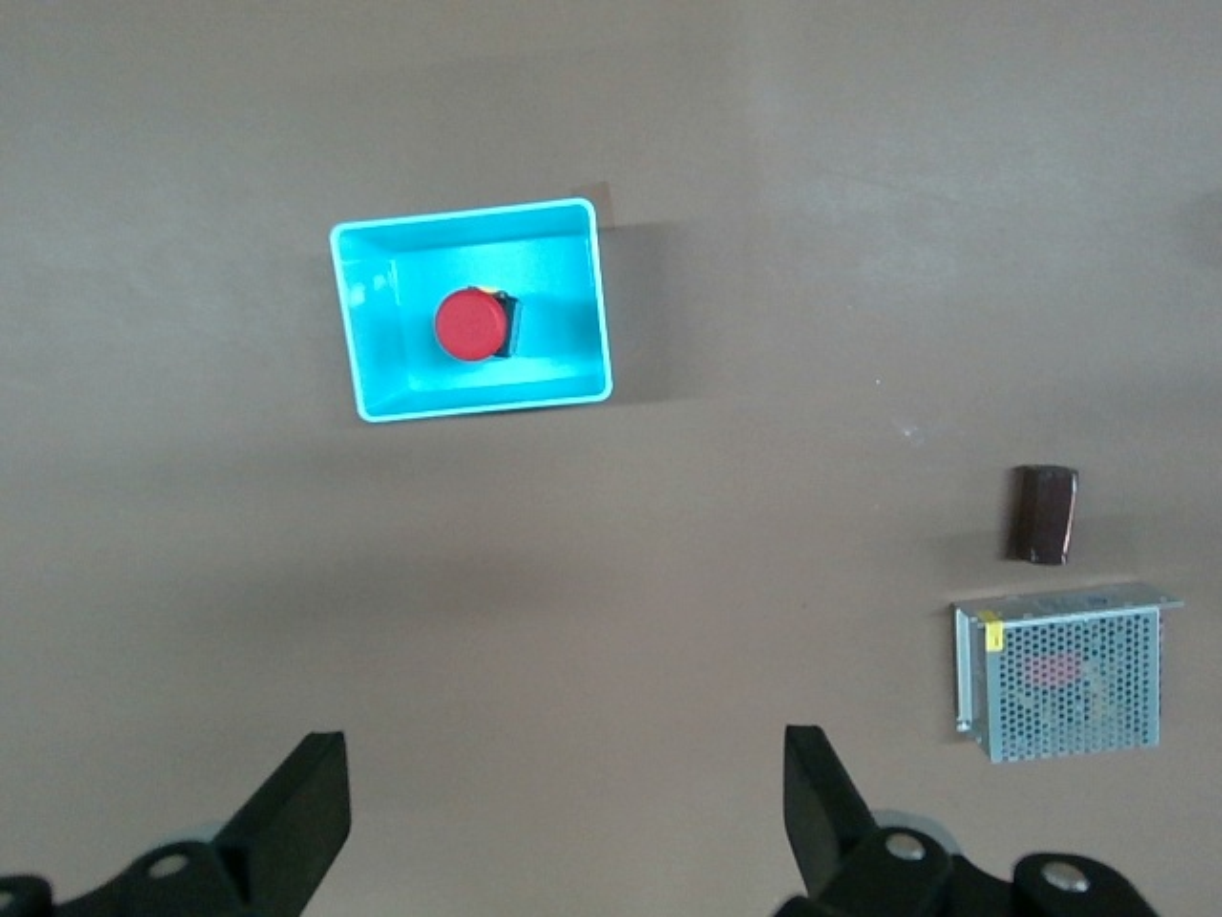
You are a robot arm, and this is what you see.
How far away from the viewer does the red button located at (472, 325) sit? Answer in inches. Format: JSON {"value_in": 15.5}
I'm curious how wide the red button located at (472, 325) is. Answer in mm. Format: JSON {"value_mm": 42}
